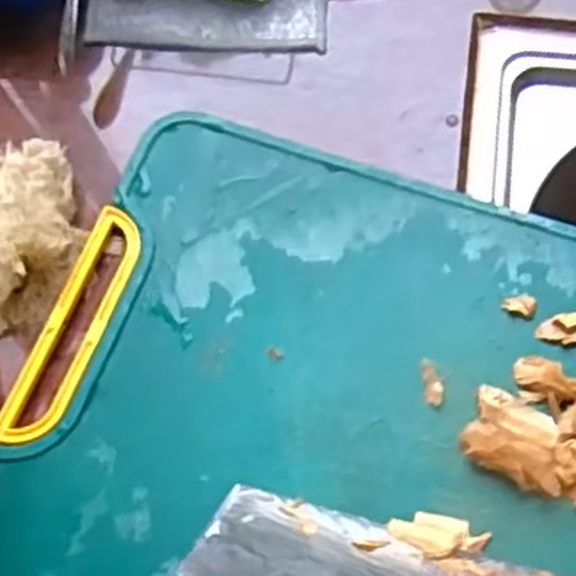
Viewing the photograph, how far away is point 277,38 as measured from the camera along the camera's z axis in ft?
1.955

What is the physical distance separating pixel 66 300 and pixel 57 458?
9.3 centimetres

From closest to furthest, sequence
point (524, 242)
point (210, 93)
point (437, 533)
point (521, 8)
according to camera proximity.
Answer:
point (437, 533), point (524, 242), point (210, 93), point (521, 8)

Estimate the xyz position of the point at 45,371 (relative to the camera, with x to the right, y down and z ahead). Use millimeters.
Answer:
(-135, 48, 525)

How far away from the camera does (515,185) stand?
607 millimetres

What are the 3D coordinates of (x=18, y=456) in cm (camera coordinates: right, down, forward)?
(-14.3, 9.1, 50.0)

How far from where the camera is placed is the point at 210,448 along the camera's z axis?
1.612 ft

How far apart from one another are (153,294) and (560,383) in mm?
236

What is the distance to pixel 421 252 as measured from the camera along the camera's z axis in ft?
1.704

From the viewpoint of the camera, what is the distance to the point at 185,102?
0.582 m

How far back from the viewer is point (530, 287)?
0.501 metres

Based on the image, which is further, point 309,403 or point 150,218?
point 150,218

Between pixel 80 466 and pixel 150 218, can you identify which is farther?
pixel 150 218

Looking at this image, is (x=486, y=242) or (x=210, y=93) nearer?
(x=486, y=242)

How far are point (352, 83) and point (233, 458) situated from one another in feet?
0.843

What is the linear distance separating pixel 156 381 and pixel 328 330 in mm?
99

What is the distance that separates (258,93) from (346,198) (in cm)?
10.3

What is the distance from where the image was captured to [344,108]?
0.581 metres

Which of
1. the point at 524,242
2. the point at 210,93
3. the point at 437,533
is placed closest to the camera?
the point at 437,533

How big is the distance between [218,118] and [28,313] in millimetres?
162

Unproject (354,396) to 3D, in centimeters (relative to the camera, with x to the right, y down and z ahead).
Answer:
(3.7, 6.0, 49.2)

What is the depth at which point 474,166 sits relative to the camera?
0.551 metres

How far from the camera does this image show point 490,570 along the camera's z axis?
432mm
